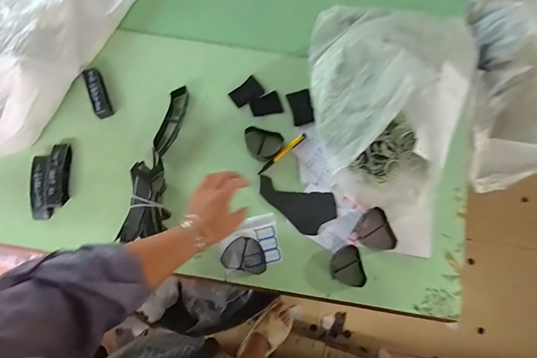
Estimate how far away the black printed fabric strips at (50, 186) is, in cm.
67.2
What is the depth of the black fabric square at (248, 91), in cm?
73.3
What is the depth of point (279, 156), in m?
0.693
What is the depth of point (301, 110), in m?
0.716
